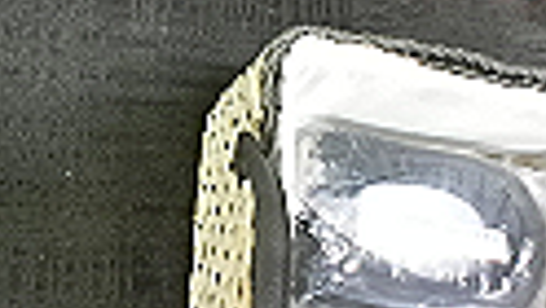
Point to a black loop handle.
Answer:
(266, 257)

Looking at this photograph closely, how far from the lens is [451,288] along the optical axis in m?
0.35

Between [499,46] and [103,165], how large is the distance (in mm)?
515

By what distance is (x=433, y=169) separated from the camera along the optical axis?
1.184ft

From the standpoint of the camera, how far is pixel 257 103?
0.23m

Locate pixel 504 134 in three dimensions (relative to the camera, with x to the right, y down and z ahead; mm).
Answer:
(210, -18, 372)

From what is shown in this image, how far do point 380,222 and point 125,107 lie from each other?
25.0 cm

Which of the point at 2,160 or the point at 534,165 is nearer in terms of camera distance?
the point at 2,160

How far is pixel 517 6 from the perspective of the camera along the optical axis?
0.57 metres

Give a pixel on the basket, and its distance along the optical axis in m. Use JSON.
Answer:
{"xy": [226, 222], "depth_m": 0.262}

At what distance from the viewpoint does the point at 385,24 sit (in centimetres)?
48.0

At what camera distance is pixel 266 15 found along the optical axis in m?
0.42

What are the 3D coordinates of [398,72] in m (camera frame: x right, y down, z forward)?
(0.080, -0.052, 0.259)

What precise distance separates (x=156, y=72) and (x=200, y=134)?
0.07 m

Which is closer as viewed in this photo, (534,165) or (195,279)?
(195,279)

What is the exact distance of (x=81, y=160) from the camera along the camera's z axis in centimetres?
33.3

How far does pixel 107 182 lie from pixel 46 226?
0.06m

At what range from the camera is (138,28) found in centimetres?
37.4
